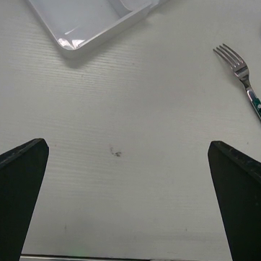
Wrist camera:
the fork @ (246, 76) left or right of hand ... Right
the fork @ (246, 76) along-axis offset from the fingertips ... 0.22m
